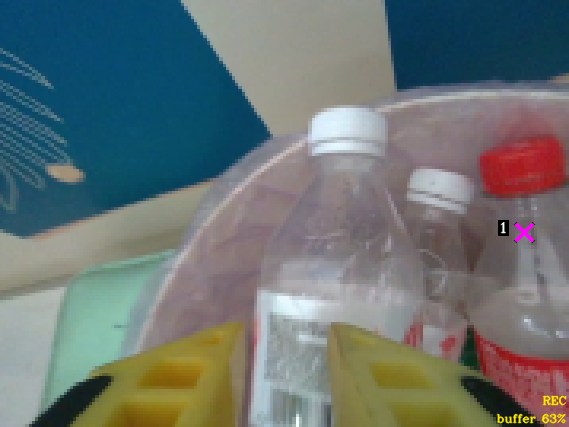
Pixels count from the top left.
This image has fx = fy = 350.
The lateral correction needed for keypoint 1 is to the right.
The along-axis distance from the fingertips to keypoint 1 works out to 2.4 inches.
